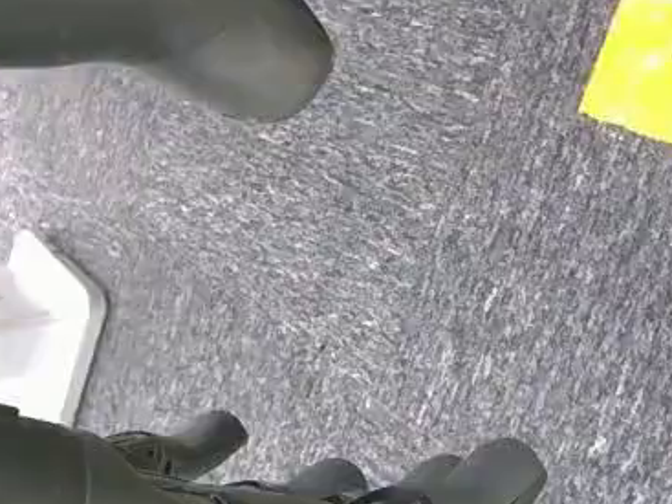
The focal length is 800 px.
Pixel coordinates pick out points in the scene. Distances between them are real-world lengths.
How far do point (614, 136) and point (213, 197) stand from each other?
497 mm

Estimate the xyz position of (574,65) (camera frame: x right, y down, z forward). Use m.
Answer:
(0.192, -0.151, 0.642)

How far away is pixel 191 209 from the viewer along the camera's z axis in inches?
38.69

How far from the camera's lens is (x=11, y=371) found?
111.9cm

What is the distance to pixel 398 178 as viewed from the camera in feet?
2.498

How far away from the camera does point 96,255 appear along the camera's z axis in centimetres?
112.8

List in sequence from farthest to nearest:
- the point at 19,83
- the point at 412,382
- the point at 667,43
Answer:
the point at 19,83
the point at 412,382
the point at 667,43

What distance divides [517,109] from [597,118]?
7.5 cm

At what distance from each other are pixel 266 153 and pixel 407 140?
199mm

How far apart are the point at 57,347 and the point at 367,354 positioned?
1.805 feet

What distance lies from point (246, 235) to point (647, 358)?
1.555ft

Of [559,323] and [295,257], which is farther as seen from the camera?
[295,257]

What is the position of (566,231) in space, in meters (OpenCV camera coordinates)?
(0.185, -0.016, 0.639)

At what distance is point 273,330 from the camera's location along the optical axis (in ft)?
2.851

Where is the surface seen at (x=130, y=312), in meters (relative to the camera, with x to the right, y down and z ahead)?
(-0.275, 0.081, 1.060)

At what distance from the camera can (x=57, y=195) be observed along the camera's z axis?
1.213 m

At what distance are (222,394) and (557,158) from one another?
1.582 ft

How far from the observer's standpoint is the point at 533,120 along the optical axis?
0.664m

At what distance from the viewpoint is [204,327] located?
95.3 centimetres

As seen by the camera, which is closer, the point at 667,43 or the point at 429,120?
the point at 667,43

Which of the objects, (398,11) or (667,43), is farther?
(398,11)

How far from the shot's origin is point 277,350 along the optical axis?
0.864 m

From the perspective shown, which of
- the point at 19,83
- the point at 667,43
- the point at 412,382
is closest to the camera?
the point at 667,43
